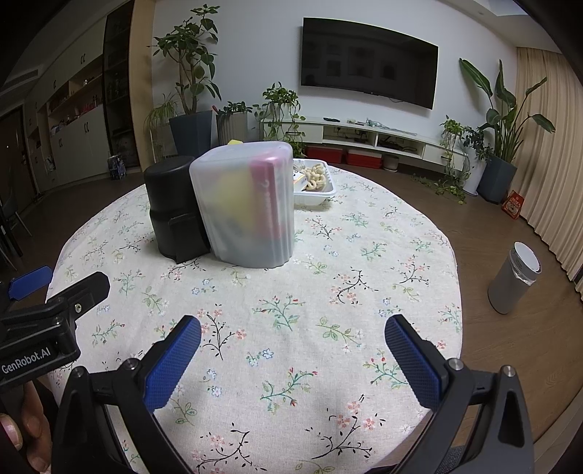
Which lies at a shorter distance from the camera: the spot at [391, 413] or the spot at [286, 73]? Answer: the spot at [391, 413]
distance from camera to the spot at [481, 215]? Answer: 1.442 m
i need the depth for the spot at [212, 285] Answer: 0.229 m
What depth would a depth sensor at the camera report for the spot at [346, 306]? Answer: 0.212 m
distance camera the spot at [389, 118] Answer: 1.744 m
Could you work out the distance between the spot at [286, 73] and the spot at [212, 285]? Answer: 2.152 m
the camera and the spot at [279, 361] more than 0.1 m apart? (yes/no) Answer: yes
